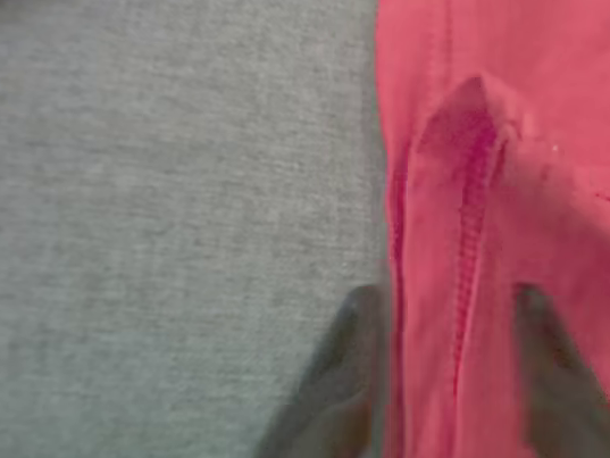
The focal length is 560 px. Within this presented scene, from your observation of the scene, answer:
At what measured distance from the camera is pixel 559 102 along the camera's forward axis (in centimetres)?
13.3

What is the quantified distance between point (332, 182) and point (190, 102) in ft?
0.107

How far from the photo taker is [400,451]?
0.324 feet

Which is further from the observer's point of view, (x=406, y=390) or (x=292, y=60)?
(x=292, y=60)

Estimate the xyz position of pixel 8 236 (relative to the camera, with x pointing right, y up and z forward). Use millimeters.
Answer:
(-51, -2, 111)

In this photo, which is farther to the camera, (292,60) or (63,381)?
(292,60)

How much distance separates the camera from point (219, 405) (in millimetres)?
101

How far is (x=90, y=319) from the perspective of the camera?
106 mm

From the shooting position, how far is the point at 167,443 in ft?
0.325

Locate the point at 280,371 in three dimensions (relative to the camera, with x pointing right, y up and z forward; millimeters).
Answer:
(-4, -26, 103)

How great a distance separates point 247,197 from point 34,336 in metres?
0.043

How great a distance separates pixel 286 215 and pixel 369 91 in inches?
1.36

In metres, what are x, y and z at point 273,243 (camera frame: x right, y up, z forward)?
(-0.006, -0.003, 0.111)

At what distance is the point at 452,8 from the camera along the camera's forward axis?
0.135m

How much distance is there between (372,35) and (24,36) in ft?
0.229

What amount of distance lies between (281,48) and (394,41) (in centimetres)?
2.5

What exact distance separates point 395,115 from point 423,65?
1.7 centimetres

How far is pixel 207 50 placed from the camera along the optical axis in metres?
0.126

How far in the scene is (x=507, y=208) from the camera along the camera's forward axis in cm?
10.5

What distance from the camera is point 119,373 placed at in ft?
0.338

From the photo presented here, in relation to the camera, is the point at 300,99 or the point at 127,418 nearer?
the point at 127,418
